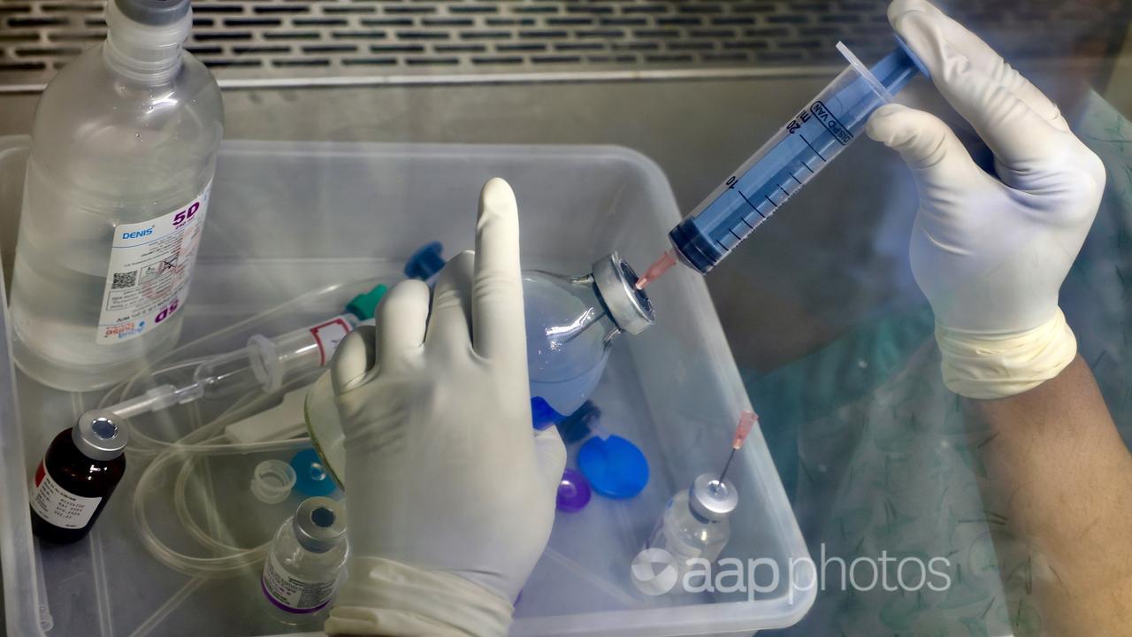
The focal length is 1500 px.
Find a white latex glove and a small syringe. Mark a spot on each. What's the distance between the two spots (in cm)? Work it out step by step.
White latex glove: at (445, 448), depth ≈ 62.2 cm
Small syringe: at (256, 363), depth ≈ 77.5 cm
Offset in the image plane ≈ 11.4 cm
Depth offset = 77.5 - 62.2 = 15.3 cm
Distance = √(offset in the image plane² + depth offset²) = √(11.4² + 15.3²) = 19.1 cm
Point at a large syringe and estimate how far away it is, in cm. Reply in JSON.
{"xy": [784, 161], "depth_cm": 68.1}
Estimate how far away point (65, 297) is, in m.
0.722
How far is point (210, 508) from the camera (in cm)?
72.4
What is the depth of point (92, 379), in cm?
74.7
